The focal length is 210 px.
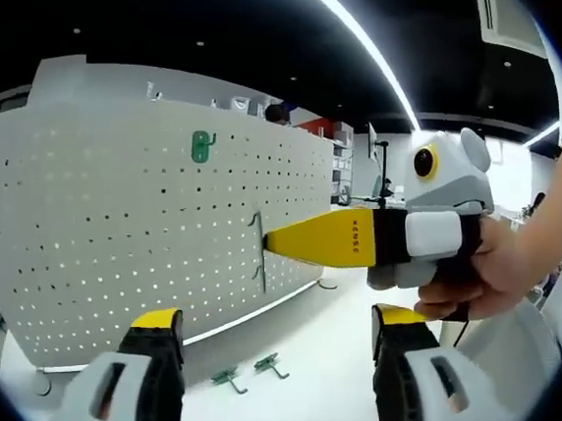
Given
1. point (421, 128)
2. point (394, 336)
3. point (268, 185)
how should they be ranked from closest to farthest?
point (394, 336) < point (268, 185) < point (421, 128)

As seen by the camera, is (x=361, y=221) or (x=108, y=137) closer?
(x=361, y=221)

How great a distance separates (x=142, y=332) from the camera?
0.224 ft

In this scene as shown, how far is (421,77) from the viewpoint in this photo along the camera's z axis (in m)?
2.344

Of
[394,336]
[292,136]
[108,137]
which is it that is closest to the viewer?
[394,336]

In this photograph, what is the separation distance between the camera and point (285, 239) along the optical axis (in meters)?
0.093

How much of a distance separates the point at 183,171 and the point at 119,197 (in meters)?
0.092

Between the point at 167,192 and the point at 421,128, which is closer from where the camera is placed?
the point at 167,192

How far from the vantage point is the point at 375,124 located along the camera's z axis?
4.634 m

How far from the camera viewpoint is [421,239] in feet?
0.258

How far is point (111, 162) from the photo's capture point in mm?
175

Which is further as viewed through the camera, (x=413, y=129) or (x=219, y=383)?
(x=413, y=129)

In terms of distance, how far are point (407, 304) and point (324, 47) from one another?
297.7 cm

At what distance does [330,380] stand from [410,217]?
28.3 cm

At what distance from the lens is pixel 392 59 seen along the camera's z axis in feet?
6.973

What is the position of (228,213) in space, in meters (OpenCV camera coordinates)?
(-0.080, 0.004, 0.310)

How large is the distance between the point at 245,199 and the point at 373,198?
2.002 metres

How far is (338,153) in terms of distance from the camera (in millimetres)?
4329

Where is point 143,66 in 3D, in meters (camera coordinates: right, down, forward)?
(-1.792, -1.931, 1.789)

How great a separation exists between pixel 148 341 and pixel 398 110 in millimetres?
5236

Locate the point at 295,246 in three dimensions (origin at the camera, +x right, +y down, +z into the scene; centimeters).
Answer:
(0.6, 1.6, 9.2)

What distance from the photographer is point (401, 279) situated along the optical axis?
91mm

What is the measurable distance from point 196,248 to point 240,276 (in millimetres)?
104
